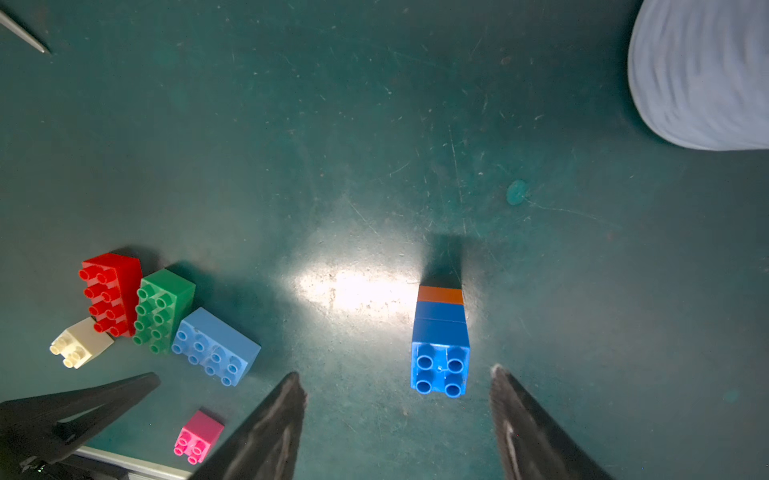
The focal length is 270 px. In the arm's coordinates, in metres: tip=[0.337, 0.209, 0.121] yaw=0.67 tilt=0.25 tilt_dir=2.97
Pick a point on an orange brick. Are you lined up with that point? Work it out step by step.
Orange brick: at (431, 294)
Going straight down, the gripper lands at: (412, 267)
Error right in the image: about 0.014 m
Error up in the image: about -0.014 m
Image right, in the arm's axes = (cos(yaw), sin(yaw)) = (cos(0.67), sin(0.67)) = (0.784, 0.621)
Image up, in the arm's axes = (-sin(yaw), cos(yaw)) = (-0.621, 0.784)
Move = error right * image right + error up * image up = 0.014 * (0.784, 0.621) + (-0.014) * (-0.621, 0.784) = (0.020, -0.002) m
Goal = tip + move = (0.337, 0.209) + (0.020, -0.002) = (0.357, 0.207) m
Distance to move = sqrt(0.020^2 + (-0.002)^2) = 0.02010 m
Lined up (within 0.02 m)? 0.02010 >= 0.02, so no
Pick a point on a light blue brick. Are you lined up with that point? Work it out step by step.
Light blue brick: at (214, 347)
Going straight down, the gripper lands at: (412, 267)
Error right in the image: about -0.165 m
Error up in the image: about -0.072 m
Image right, in the arm's axes = (cos(yaw), sin(yaw)) = (cos(0.67), sin(0.67)) = (0.784, 0.621)
Image up, in the arm's axes = (-sin(yaw), cos(yaw)) = (-0.621, 0.784)
Move = error right * image right + error up * image up = -0.165 * (0.784, 0.621) + (-0.072) * (-0.621, 0.784) = (-0.085, -0.159) m
Goal = tip + move = (0.337, 0.209) + (-0.085, -0.159) = (0.252, 0.050) m
Distance to move = sqrt((-0.085)^2 + (-0.159)^2) = 0.180 m
Lined up (within 0.02 m)? 0.180 >= 0.02, so no
